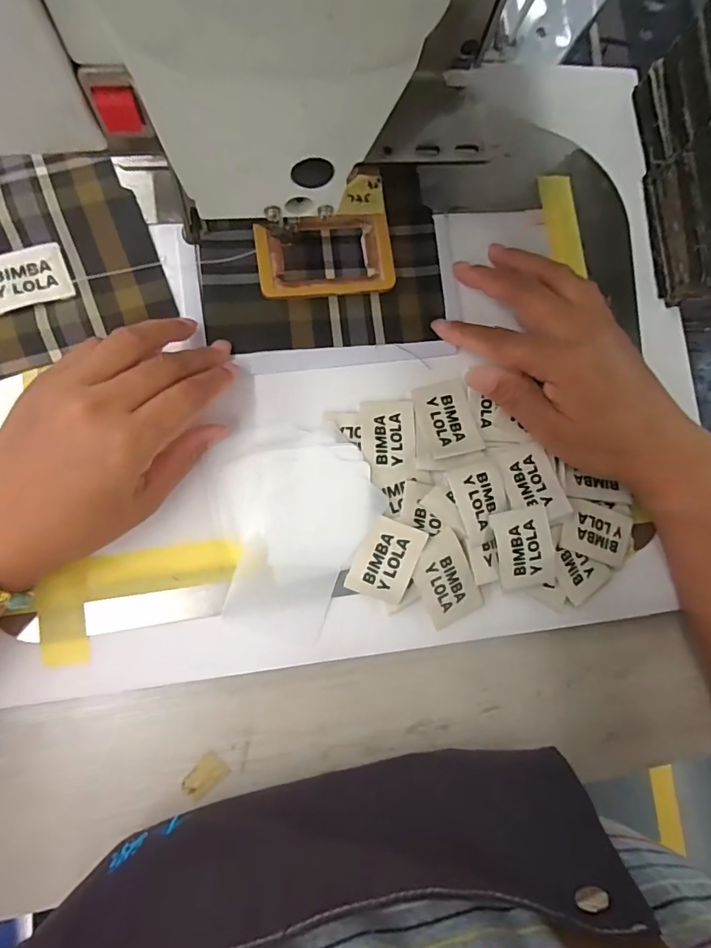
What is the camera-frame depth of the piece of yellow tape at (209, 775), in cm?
28.2
